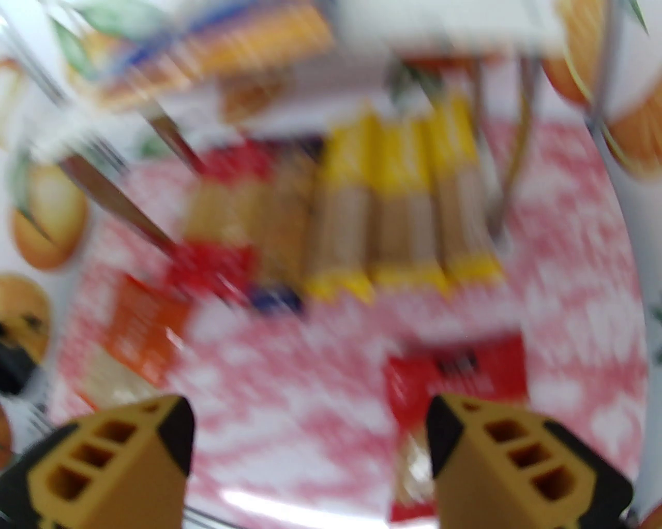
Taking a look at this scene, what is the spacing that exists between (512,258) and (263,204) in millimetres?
353

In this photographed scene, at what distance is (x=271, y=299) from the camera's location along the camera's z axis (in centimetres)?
39.1

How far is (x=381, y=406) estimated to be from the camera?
1.256 ft

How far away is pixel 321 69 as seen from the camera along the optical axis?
556mm

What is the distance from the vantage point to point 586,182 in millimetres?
415

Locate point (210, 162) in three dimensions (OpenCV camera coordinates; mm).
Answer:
(-166, -148, 550)

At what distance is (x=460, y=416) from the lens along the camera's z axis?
0.234ft

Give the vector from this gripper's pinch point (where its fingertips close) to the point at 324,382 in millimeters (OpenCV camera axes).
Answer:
(16, 119, 331)

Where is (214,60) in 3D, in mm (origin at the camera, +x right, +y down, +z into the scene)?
(-52, -104, 162)

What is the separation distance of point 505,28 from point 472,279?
257mm

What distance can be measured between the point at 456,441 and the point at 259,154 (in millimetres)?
498

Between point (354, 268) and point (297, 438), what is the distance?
23.2cm

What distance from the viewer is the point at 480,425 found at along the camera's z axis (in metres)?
0.066

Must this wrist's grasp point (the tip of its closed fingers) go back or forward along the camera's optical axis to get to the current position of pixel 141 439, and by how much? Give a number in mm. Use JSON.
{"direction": "back", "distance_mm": 28}

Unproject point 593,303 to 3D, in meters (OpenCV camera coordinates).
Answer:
(0.386, 0.072, 0.337)

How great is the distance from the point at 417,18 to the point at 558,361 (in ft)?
1.338

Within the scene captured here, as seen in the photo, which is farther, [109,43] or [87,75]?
[87,75]

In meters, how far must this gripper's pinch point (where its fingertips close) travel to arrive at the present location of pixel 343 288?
0.283

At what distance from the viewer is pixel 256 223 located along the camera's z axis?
456 mm

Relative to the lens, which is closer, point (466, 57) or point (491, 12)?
point (491, 12)

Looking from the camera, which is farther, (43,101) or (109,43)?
(43,101)

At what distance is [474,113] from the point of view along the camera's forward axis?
1.256ft

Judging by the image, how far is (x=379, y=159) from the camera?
45.3cm

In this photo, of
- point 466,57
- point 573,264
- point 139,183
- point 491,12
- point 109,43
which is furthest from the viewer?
point 139,183

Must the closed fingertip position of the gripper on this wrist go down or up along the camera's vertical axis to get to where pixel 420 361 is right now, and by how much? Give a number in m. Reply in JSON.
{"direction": "down", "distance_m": 0.074}

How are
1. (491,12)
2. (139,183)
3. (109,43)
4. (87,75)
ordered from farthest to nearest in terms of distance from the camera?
1. (139,183)
2. (87,75)
3. (109,43)
4. (491,12)

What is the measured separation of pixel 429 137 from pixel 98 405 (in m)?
0.710
